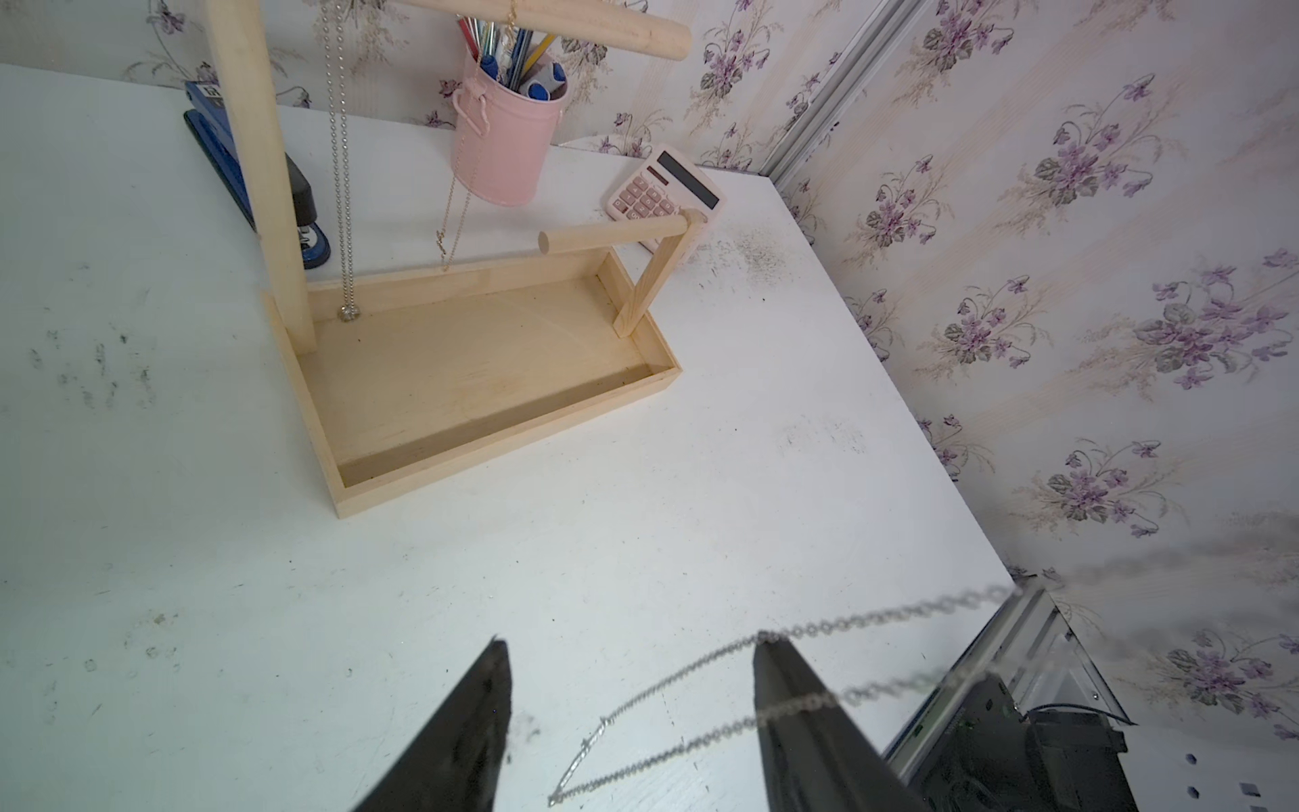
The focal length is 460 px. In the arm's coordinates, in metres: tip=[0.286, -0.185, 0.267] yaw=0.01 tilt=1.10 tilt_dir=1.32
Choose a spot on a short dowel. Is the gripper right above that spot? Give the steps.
Short dowel: pixel (611, 239)
Spot straight below the gripper: (455, 692)
Offset right in the image: about 0.032 m
Offset up in the image: about 0.257 m
Image right, in the arm's axes = (cos(yaw), sin(yaw)) = (cos(0.01), sin(0.01)) = (1.000, 0.010)
Image up, in the arm's axes = (-sin(yaw), cos(yaw)) = (-0.010, 1.000)
Move = offset right * image right + offset up * image up = 0.032 * (1.000, 0.010) + 0.257 * (-0.010, 1.000) = (0.029, 0.257) m
New position = tip + move = (0.286, -0.185) + (0.029, 0.257) = (0.315, 0.072) m
Length of the move = sqrt(0.029^2 + 0.257^2) = 0.259 m
Lined up (within 0.02 m)? 0.259 >= 0.02, so no
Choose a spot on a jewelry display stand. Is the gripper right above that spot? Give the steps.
Jewelry display stand: pixel (474, 375)
Spot straight below the gripper: (455, 692)
Offset right in the image: about -0.030 m (as if seen from straight overhead; perspective puts the point's pixel right of the landing spot)
Offset up in the image: about 0.214 m
Image right, in the arm's axes = (cos(yaw), sin(yaw)) = (cos(0.01), sin(0.01)) = (1.000, 0.010)
Image up, in the arm's axes = (-sin(yaw), cos(yaw)) = (-0.010, 1.000)
Move = offset right * image right + offset up * image up = -0.030 * (1.000, 0.010) + 0.214 * (-0.010, 1.000) = (-0.032, 0.214) m
New position = tip + move = (0.286, -0.185) + (-0.032, 0.214) = (0.254, 0.029) m
Length of the move = sqrt((-0.032)^2 + 0.214^2) = 0.216 m
Lined up (within 0.02 m)? 0.216 >= 0.02, so no
